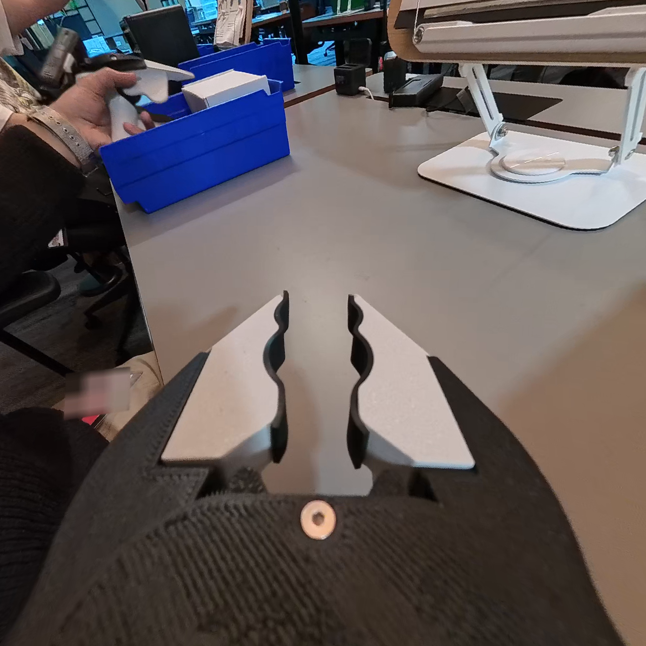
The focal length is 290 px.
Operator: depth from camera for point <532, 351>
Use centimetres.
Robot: It's roughly 20.2 cm from the lens.
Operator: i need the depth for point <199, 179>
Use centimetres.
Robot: The camera is 44.9 cm from point <199, 179>.
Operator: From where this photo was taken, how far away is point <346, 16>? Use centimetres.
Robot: Estimated at 198.5 cm.
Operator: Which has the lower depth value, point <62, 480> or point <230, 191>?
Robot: Point <62, 480> is in front.
